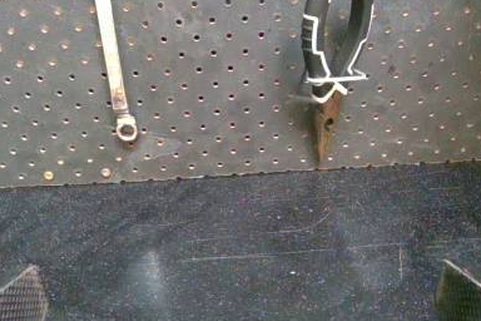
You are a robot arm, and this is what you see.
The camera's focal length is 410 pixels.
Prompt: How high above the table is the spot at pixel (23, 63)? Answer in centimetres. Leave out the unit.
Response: 11.7

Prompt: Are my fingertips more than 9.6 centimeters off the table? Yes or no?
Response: Yes

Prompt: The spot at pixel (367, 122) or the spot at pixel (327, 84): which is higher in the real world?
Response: spot at pixel (327, 84)

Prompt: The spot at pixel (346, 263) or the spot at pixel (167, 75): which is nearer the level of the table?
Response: spot at pixel (346, 263)

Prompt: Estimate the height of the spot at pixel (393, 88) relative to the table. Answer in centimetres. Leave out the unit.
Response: 7.9

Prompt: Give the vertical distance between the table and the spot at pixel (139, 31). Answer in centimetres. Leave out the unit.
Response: 13.7

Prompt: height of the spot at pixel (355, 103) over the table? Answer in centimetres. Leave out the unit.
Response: 6.6

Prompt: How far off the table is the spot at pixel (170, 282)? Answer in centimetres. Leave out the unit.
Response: 0.0

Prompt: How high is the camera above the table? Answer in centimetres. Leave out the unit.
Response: 22.9

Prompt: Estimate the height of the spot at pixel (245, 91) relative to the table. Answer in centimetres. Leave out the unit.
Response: 8.3

